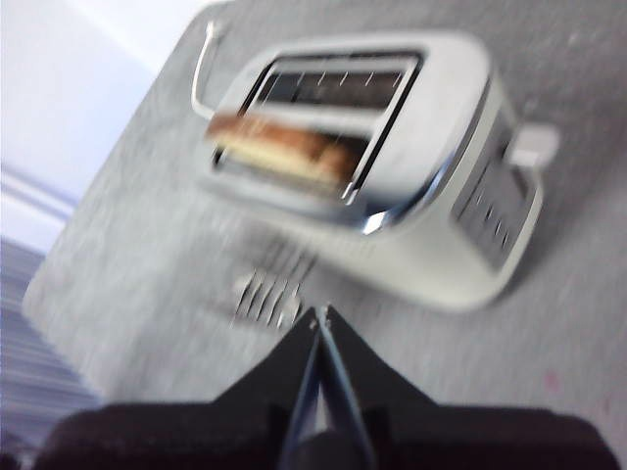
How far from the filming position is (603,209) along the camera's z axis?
0.359m

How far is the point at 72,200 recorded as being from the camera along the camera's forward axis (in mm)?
1358

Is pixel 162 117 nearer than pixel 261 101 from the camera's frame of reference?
No

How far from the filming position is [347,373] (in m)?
0.090

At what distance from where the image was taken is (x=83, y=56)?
3.884 feet

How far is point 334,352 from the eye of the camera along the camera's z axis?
10.0 cm

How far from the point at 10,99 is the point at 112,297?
2.565ft

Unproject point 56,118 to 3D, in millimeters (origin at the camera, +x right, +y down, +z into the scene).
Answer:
(-731, -317, 1225)

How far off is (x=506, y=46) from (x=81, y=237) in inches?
30.95

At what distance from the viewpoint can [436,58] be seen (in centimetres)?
27.6

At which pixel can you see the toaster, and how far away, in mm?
(392, 175), 258 mm

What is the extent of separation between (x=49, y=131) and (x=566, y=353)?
135.2 cm

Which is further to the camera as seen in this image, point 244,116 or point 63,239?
point 63,239

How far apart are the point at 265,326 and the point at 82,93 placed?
1.057 metres

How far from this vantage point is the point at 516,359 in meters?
0.348

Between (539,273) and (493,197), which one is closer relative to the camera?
(493,197)

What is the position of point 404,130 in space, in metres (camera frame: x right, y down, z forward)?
(0.050, -0.062, 0.266)

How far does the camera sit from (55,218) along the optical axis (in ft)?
4.443
